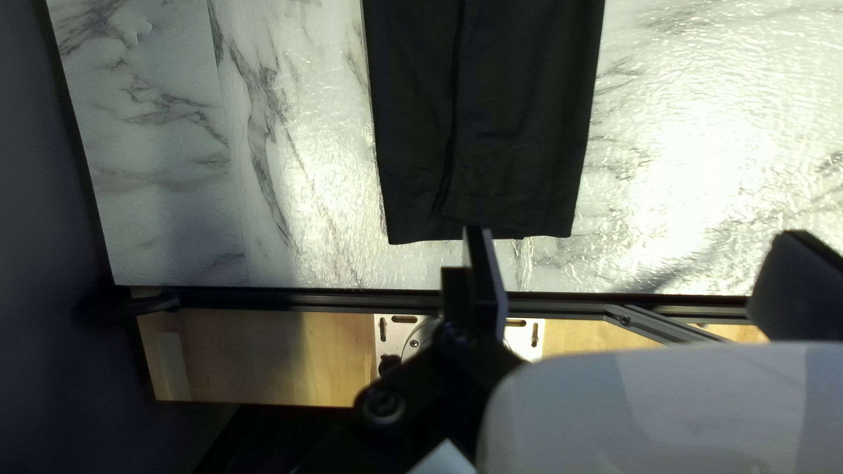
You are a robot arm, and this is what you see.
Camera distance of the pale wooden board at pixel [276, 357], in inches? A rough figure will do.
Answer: 23 inches
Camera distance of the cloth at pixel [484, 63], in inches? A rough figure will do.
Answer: 17 inches
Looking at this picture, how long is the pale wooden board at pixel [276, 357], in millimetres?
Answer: 281 millimetres
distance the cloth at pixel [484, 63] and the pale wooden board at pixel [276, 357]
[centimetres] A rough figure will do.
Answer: 40 centimetres
